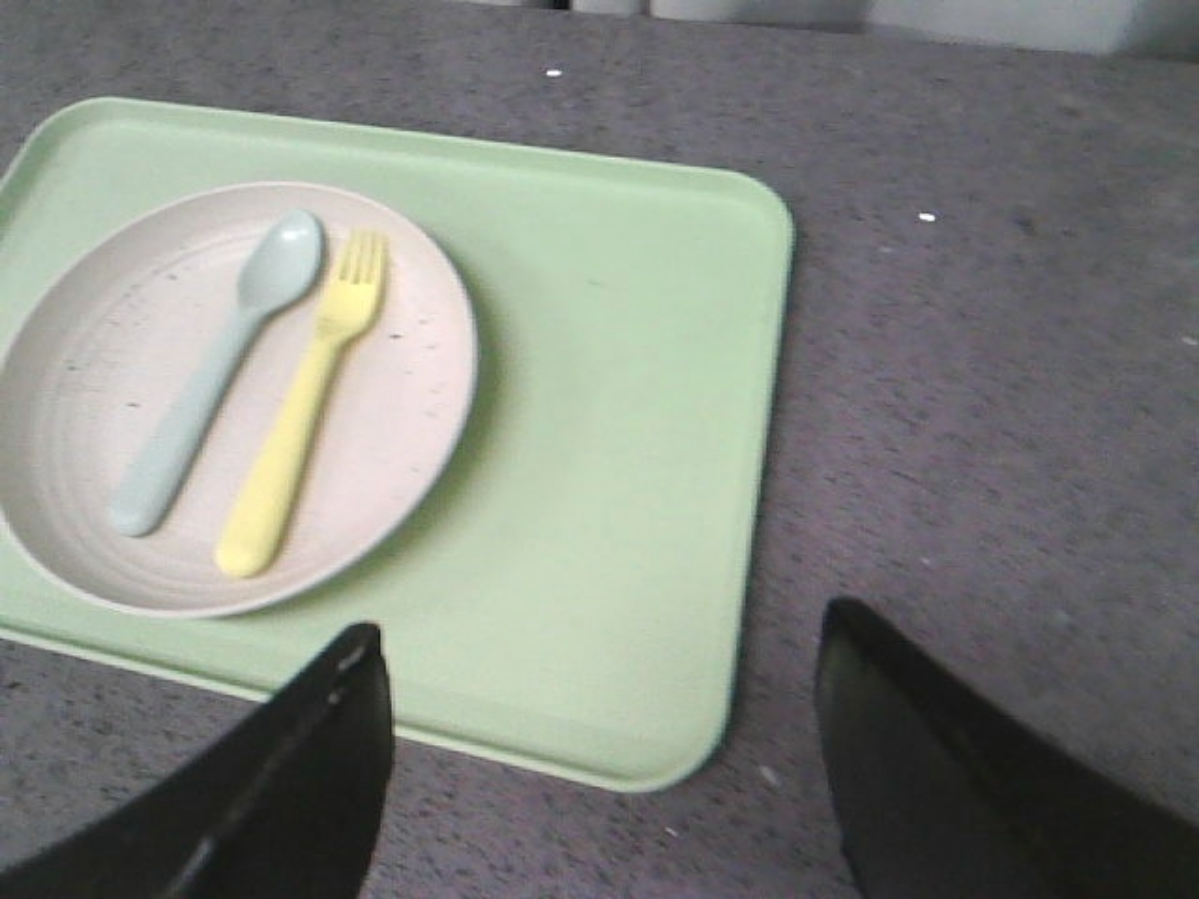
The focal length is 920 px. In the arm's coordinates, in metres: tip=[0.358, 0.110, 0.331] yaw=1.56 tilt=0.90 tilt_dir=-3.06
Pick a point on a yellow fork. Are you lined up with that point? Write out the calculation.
Yellow fork: at (351, 298)
Where the gripper would land if lowered straight down: (695, 861)
Error right in the picture ≈ -0.136 m
Error up in the picture ≈ 0.227 m
Picture right, in the arm's axes = (cos(yaw), sin(yaw)) = (cos(1.56), sin(1.56)) = (0.011, 1.000)
Picture up, in the arm's axes = (-sin(yaw), cos(yaw)) = (-1.000, 0.011)
Move = error right · picture right + error up · picture up = -0.136 · (0.011, 1.000) + 0.227 · (-1.000, 0.011) = (-0.228, -0.134) m
New position = tip + move = (0.358, 0.110) + (-0.228, -0.134) = (0.130, -0.024) m
Distance to move = √((-0.228)² + (-0.134)²) = 0.264 m
Lined up (within 0.02 m)? 0.264 ≥ 0.02, so no
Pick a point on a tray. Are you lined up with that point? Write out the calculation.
Tray: at (555, 598)
Where the gripper would land if lowered straight down: (695, 861)
Error right in the picture ≈ -0.046 m
Error up in the picture ≈ 0.089 m
Picture right, in the arm's axes = (cos(yaw), sin(yaw)) = (cos(1.56), sin(1.56)) = (0.011, 1.000)
Picture up, in the arm's axes = (-sin(yaw), cos(yaw)) = (-1.000, 0.011)
Move = error right · picture right + error up · picture up = -0.046 · (0.011, 1.000) + 0.089 · (-1.000, 0.011) = (-0.090, -0.045) m
New position = tip + move = (0.358, 0.110) + (-0.090, -0.045) = (0.268, 0.065) m
Distance to move = √((-0.090)² + (-0.045)²) = 0.101 m
Lined up (within 0.02 m)? 0.101 ≥ 0.02, so no
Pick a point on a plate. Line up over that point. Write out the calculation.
Plate: at (98, 364)
Where the gripper would land if lowered straight down: (695, 861)
Error right in the picture ≈ -0.246 m
Error up in the picture ≈ 0.201 m
Picture right, in the arm's axes = (cos(yaw), sin(yaw)) = (cos(1.56), sin(1.56)) = (0.011, 1.000)
Picture up, in the arm's axes = (-sin(yaw), cos(yaw)) = (-1.000, 0.011)
Move = error right · picture right + error up · picture up = -0.246 · (0.011, 1.000) + 0.201 · (-1.000, 0.011) = (-0.204, -0.244) m
New position = tip + move = (0.358, 0.110) + (-0.204, -0.244) = (0.154, -0.134) m
Distance to move = √((-0.204)² + (-0.244)²) = 0.318 m
Lined up to begin with (within 0.02 m)? 0.318 ≥ 0.02, so no
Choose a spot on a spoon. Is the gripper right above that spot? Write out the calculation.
Spoon: at (281, 270)
Where the gripper would land if lowered straight down: (695, 861)
Error right in the picture ≈ -0.167 m
Error up in the picture ≈ 0.240 m
Picture right, in the arm's axes = (cos(yaw), sin(yaw)) = (cos(1.56), sin(1.56)) = (0.011, 1.000)
Picture up, in the arm's axes = (-sin(yaw), cos(yaw)) = (-1.000, 0.011)
Move = error right · picture right + error up · picture up = -0.167 · (0.011, 1.000) + 0.240 · (-1.000, 0.011) = (-0.242, -0.164) m
New position = tip + move = (0.358, 0.110) + (-0.242, -0.164) = (0.116, -0.054) m
Distance to move = √((-0.242)² + (-0.164)²) = 0.292 m
Lined up (within 0.02 m)? 0.292 ≥ 0.02, so no
